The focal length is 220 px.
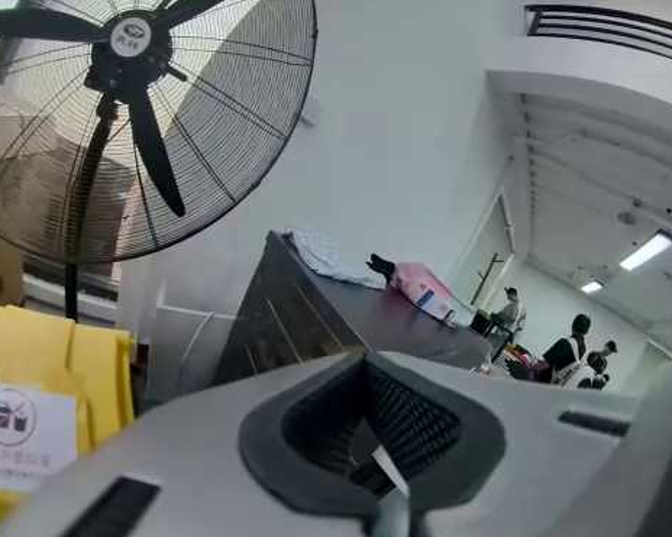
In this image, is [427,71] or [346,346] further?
[427,71]

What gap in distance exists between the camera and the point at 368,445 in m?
0.232

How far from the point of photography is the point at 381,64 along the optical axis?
664 mm

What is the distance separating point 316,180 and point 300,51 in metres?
0.483

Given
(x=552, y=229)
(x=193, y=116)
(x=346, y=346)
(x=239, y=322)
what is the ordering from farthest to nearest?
1. (x=552, y=229)
2. (x=239, y=322)
3. (x=193, y=116)
4. (x=346, y=346)

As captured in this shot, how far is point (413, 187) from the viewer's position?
1.127 meters

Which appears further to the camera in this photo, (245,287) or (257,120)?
(245,287)

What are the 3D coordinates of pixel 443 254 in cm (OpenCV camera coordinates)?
(92.7, -11.6, 172.8)

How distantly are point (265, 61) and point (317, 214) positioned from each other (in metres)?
0.604

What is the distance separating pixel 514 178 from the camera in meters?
1.928

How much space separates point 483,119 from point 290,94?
1.536m

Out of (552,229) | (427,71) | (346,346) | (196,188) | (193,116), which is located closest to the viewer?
(346,346)

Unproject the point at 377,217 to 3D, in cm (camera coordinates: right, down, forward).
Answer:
(21.3, -26.5, 109.9)

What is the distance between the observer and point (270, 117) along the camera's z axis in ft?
1.428

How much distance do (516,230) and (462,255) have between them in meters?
2.228

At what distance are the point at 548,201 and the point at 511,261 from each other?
8.134 ft

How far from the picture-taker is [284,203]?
806mm

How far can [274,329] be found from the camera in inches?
17.16

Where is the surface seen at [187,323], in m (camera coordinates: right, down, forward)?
(-0.459, 0.174, 0.616)

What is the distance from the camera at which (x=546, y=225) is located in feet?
8.478

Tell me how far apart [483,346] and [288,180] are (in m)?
0.836

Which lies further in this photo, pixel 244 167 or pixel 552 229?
pixel 552 229

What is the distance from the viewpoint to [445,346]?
1.262 ft
